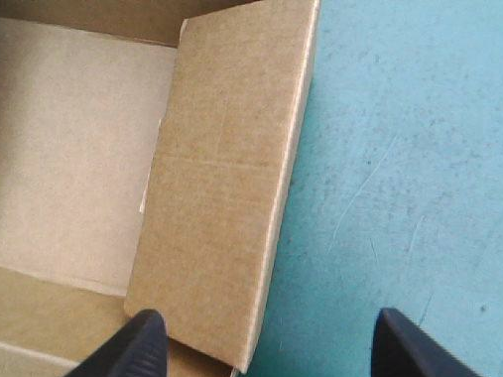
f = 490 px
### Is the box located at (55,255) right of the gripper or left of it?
left

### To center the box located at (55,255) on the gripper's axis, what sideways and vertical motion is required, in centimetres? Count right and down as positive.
[-14.2, 7.1]

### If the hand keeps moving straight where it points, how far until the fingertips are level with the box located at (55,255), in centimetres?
20.1

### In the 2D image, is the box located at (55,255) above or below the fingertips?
above

